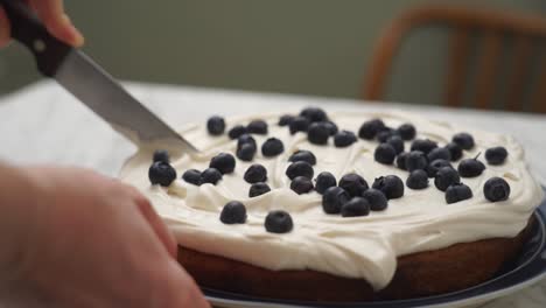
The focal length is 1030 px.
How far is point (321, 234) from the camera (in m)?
0.573
